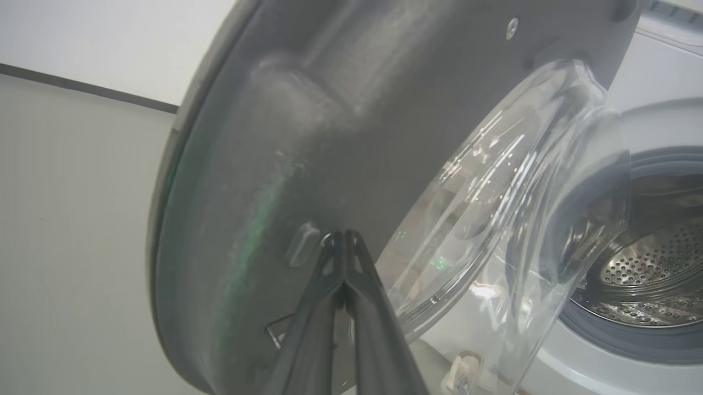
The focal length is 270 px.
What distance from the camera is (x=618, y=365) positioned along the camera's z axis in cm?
39.4
